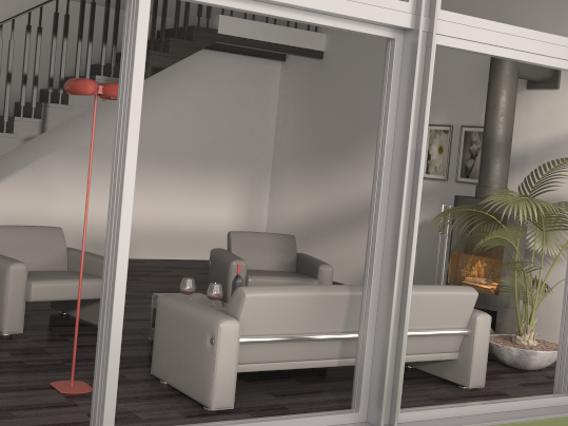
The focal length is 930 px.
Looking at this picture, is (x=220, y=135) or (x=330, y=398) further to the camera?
(x=220, y=135)

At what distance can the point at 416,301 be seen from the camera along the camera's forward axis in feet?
19.4

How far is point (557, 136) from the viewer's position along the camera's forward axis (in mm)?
8370

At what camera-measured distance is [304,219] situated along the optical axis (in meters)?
11.8

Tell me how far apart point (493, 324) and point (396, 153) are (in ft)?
12.7

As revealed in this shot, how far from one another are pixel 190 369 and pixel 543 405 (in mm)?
2276

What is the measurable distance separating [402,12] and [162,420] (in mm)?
2539

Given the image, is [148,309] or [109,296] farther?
[148,309]

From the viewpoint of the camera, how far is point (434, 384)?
640cm

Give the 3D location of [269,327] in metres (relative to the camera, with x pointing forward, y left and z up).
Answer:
(5.41, 0.08, -0.66)

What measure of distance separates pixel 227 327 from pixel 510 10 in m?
5.20

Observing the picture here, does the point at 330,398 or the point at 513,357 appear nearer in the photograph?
the point at 330,398

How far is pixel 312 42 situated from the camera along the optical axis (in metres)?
11.5

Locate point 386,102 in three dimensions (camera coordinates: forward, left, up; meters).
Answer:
(5.15, -0.57, 0.61)

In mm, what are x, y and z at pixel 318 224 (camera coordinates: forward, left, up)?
(11553, -433, -136)

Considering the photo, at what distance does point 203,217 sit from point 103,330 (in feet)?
25.4

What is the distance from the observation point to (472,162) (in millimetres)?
9273

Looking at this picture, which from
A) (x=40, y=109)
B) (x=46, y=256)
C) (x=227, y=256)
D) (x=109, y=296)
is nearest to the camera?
(x=109, y=296)

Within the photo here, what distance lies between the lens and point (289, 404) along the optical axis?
5.57 metres

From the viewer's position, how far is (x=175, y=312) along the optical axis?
5600 millimetres

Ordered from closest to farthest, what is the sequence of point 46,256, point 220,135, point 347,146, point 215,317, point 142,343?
1. point 215,317
2. point 142,343
3. point 46,256
4. point 347,146
5. point 220,135

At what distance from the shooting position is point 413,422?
534 centimetres

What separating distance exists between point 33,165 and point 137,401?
6.08 metres
